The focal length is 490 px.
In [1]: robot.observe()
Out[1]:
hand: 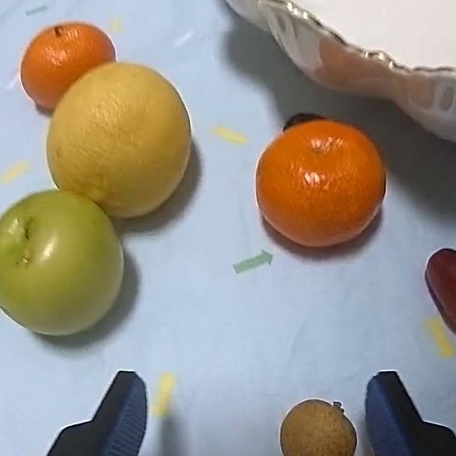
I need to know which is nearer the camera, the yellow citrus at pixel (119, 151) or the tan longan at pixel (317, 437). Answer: the tan longan
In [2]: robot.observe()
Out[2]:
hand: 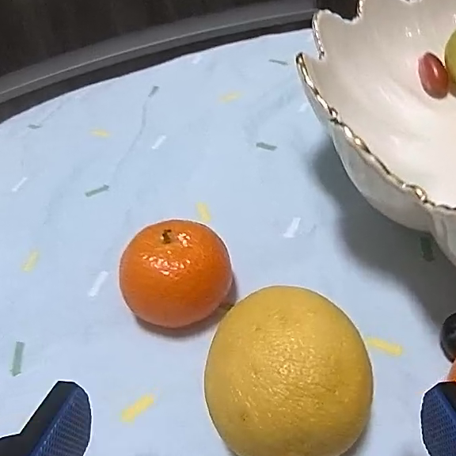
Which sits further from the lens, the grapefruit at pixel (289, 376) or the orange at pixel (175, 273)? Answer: the orange
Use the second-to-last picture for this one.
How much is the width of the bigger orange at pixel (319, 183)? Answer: 4.5 cm
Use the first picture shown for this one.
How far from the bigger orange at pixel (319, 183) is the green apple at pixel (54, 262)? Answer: 8.7 cm
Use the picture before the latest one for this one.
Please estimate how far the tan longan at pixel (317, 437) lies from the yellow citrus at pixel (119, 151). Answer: 10.9 cm
